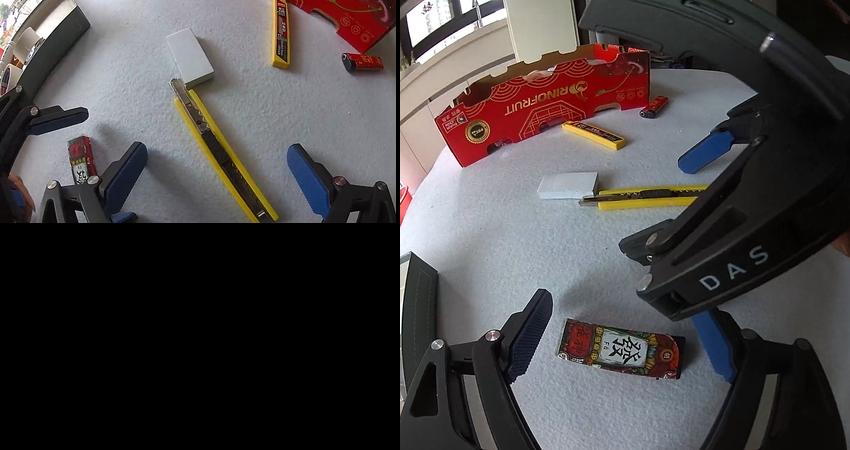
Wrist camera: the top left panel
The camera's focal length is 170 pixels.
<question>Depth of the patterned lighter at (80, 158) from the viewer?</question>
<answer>approximately 9.6 centimeters</answer>
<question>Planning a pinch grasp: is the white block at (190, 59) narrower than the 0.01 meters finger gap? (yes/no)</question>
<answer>no</answer>
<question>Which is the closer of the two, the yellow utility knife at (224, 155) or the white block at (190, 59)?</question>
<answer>the yellow utility knife</answer>
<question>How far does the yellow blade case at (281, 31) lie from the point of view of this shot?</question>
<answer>approximately 13.9 centimeters</answer>
